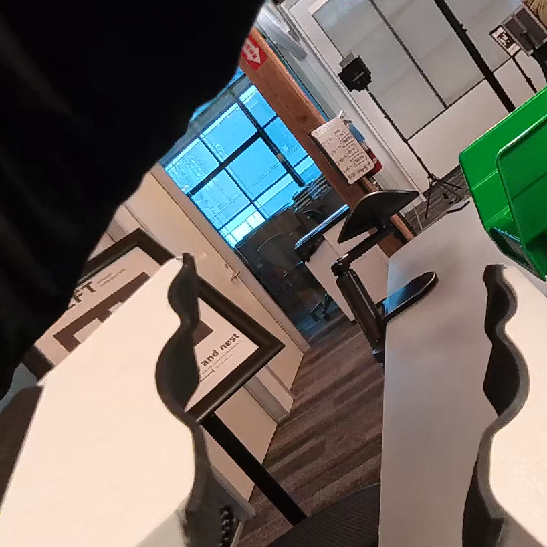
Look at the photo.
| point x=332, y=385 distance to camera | 3.341 metres |
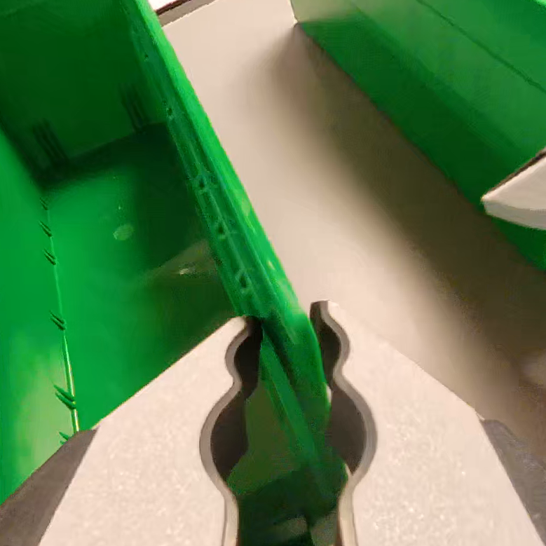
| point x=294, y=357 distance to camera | 0.128 metres |
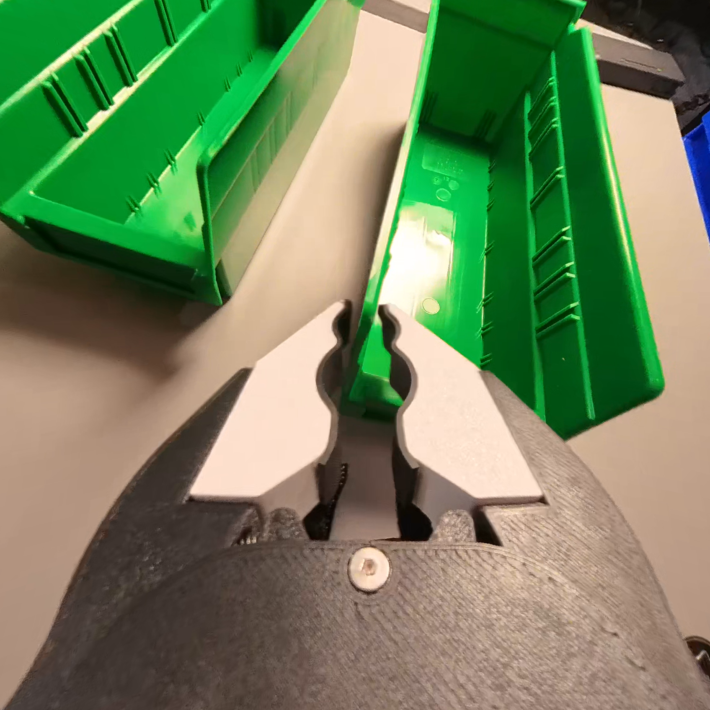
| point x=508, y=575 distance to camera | 0.051 metres |
